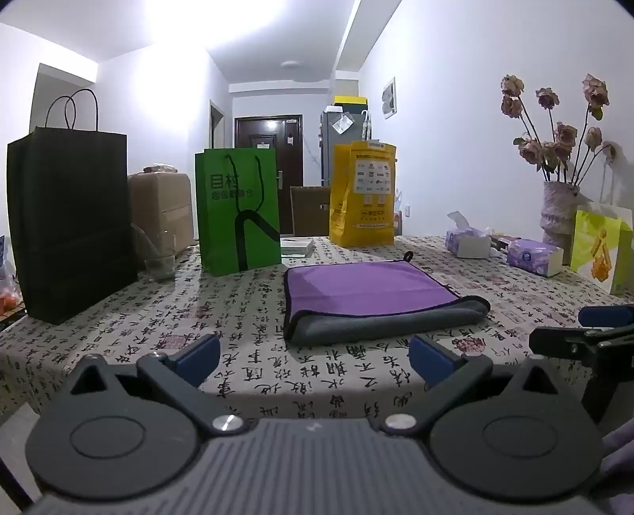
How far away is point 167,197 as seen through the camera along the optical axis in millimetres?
639

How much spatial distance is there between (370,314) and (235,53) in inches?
156.77

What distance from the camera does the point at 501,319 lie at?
373 mm

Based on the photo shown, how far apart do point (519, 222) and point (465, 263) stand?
0.543 meters

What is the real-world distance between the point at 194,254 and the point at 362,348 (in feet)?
1.991

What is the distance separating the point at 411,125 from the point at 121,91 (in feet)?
10.048

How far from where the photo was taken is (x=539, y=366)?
0.069m

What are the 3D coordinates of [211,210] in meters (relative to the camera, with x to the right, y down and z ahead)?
(-0.211, -0.109, 0.565)

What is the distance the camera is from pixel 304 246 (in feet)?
2.473

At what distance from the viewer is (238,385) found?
0.263 metres

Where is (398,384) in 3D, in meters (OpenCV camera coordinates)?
(0.081, 0.116, 0.263)

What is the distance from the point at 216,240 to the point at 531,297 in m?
0.632

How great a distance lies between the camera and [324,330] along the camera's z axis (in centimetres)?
34.0

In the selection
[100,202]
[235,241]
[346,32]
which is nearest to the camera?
[100,202]

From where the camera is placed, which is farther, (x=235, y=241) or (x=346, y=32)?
(x=346, y=32)

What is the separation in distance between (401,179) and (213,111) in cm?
283.3

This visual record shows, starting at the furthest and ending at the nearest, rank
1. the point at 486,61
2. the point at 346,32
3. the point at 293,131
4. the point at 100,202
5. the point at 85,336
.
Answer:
1. the point at 293,131
2. the point at 346,32
3. the point at 486,61
4. the point at 100,202
5. the point at 85,336

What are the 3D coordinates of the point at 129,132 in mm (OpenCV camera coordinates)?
(-1998, -1420, 2482)

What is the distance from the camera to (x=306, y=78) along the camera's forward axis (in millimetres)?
4066

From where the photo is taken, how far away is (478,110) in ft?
3.641

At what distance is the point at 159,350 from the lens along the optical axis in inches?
12.34

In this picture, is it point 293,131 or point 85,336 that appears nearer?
point 85,336

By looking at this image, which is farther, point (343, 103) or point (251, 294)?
point (343, 103)
